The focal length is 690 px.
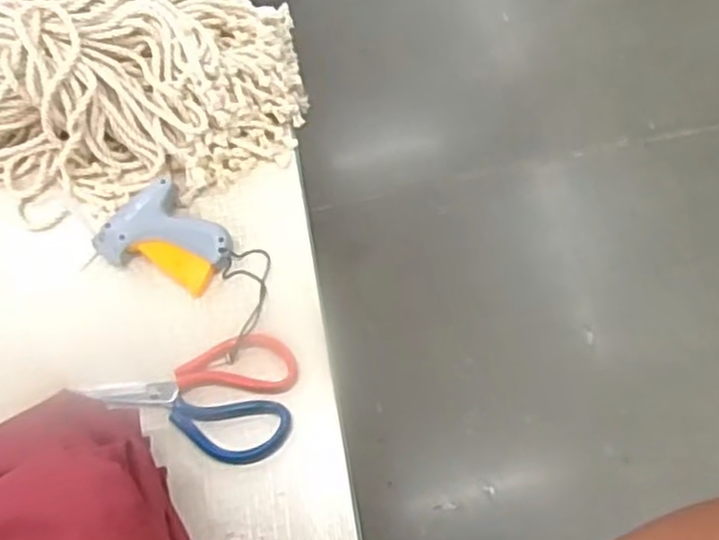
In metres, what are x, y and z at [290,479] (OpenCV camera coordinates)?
(-0.054, 0.172, 0.600)

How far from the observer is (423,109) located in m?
1.67

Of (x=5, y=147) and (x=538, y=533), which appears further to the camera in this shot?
(x=538, y=533)

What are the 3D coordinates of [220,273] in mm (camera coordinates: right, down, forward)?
(-126, 0, 673)

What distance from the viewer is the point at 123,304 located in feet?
2.24

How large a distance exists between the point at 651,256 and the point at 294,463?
1.11 metres

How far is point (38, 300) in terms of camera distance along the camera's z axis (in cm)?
70.3

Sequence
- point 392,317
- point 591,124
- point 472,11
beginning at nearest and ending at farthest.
1. point 392,317
2. point 591,124
3. point 472,11

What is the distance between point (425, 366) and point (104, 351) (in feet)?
2.62

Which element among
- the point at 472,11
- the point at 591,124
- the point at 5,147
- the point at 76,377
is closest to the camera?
the point at 76,377

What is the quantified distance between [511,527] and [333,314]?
514 mm

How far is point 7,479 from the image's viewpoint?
0.51 metres

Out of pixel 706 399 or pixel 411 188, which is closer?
pixel 706 399

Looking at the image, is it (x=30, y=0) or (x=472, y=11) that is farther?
(x=472, y=11)

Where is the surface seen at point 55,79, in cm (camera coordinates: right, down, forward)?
(-28.0, -18.1, 67.6)

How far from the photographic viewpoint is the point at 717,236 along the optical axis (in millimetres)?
1443

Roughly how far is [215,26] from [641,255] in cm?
107.3

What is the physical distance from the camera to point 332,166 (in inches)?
62.52

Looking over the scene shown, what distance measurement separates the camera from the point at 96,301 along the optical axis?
27.22 inches

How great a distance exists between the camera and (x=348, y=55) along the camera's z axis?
1.77m

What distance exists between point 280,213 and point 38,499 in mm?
323

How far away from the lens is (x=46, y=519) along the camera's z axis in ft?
1.56

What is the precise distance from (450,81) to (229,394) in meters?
1.27
